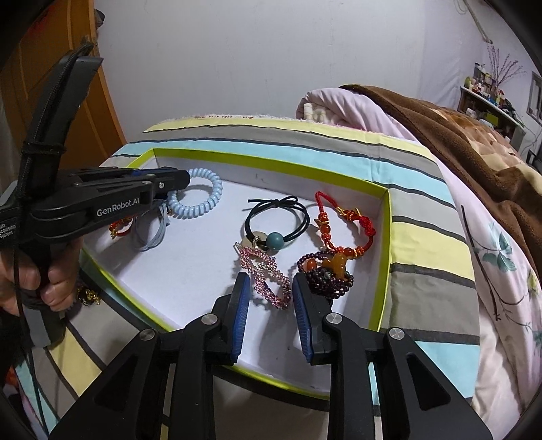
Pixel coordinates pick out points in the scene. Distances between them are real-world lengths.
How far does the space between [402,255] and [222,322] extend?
137 millimetres

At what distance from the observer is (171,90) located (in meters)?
0.910

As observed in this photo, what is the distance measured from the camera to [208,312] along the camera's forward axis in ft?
0.404

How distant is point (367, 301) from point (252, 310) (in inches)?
2.79

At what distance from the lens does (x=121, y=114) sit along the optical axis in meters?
0.916

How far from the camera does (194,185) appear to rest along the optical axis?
0.694ft

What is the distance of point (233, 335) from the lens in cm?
7.3

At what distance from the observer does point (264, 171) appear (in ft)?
0.612

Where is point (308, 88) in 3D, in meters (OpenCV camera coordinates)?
(0.234, -0.835, 1.039)

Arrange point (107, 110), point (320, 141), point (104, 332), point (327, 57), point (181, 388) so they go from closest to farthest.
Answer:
1. point (181, 388)
2. point (104, 332)
3. point (320, 141)
4. point (107, 110)
5. point (327, 57)

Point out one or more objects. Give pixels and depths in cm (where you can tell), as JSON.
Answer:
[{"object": "grey cord", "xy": [149, 237]}, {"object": "red knotted cord bracelet", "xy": [339, 220]}, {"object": "amber pendant", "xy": [329, 281], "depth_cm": 10.9}, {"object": "pink beaded bracelet", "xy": [268, 281]}, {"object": "light blue spiral hair tie", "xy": [209, 202]}, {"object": "teal bead", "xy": [274, 239], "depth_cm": 14.2}]

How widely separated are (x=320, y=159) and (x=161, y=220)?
0.186 meters

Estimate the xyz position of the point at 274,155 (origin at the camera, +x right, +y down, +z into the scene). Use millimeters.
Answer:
(6, -88, 244)

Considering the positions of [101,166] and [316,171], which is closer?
[316,171]

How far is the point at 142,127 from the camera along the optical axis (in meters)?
1.027

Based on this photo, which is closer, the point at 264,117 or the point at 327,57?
the point at 264,117

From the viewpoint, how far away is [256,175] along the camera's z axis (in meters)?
0.193

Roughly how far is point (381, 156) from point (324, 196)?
13.4 centimetres
